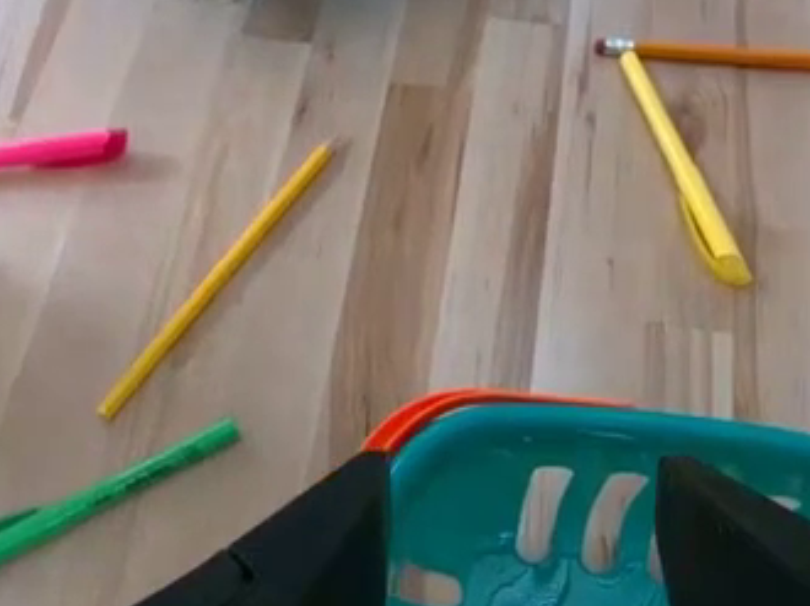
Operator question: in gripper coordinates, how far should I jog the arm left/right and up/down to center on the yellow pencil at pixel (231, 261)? left: 11.8 centimetres, down: 2.9 centimetres
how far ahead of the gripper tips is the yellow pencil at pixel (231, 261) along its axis 26.3 centimetres
